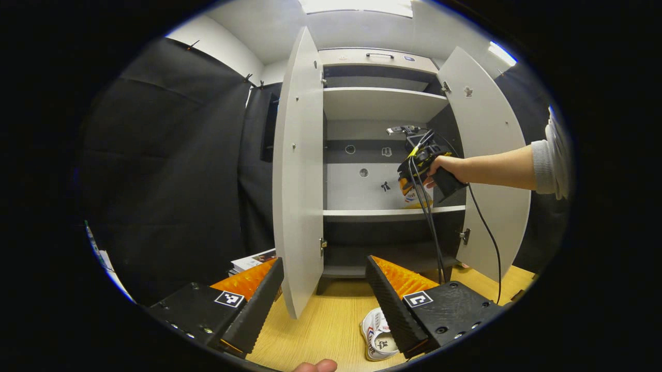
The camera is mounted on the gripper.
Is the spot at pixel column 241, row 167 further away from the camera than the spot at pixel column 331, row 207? Yes.
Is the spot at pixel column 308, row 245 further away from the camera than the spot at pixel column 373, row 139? No.
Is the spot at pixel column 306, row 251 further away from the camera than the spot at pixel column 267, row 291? Yes.
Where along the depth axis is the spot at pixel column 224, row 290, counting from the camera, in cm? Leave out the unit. 7.1
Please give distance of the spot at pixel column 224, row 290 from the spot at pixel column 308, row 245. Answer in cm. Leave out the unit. 22.8
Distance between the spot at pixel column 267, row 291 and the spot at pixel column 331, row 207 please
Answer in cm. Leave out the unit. 55.2
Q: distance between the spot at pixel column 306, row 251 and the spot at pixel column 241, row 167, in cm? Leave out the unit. 77.0
